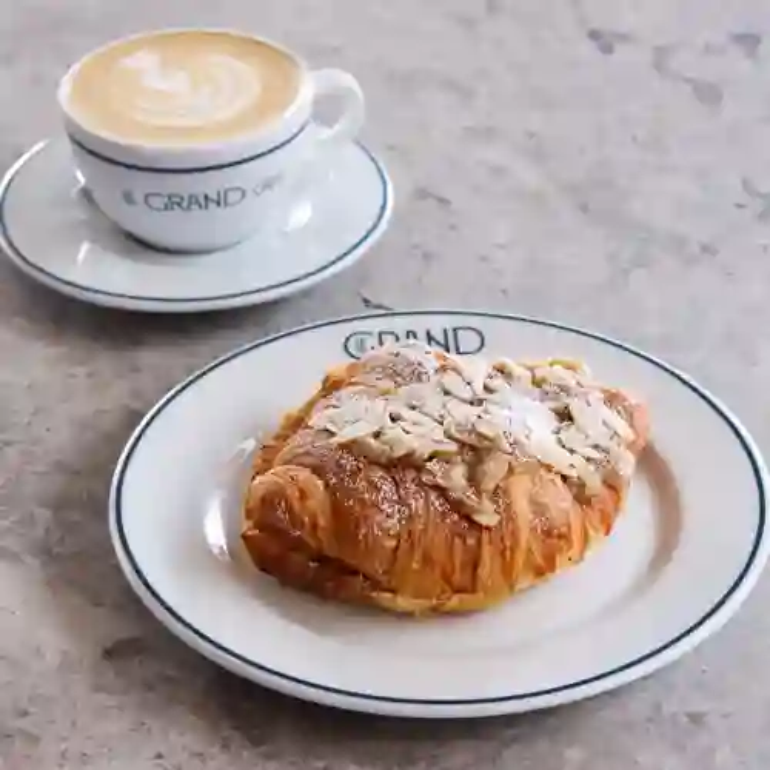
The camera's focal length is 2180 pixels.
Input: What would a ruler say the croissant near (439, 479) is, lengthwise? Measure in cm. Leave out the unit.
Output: 13.2
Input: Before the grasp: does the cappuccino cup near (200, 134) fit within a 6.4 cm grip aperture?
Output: no
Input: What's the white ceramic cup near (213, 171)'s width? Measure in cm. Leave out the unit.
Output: 10.7
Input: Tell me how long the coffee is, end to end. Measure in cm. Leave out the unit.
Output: 9.5
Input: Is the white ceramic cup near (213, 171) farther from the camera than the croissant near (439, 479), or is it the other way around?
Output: white ceramic cup
